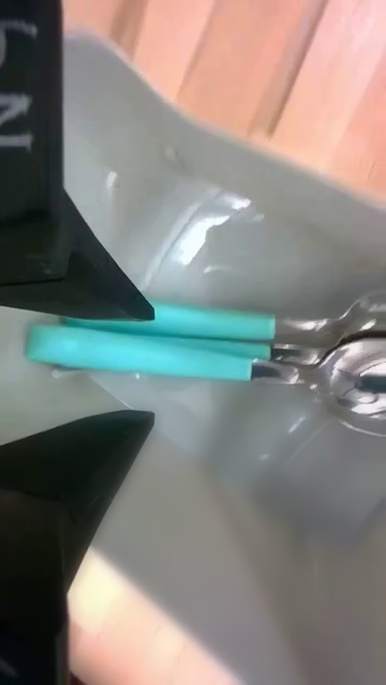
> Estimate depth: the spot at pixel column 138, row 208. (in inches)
7.5in.
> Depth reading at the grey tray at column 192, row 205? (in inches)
7.2in.
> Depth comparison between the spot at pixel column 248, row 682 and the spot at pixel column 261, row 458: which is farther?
The spot at pixel column 261, row 458.
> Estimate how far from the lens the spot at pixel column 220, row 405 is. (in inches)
6.9in.
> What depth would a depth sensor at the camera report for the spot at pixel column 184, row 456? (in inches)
7.0in.
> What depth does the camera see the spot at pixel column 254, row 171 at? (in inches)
6.8in.
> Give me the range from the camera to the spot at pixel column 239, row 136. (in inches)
6.9in.
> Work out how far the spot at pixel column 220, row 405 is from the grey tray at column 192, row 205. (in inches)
4.1in.
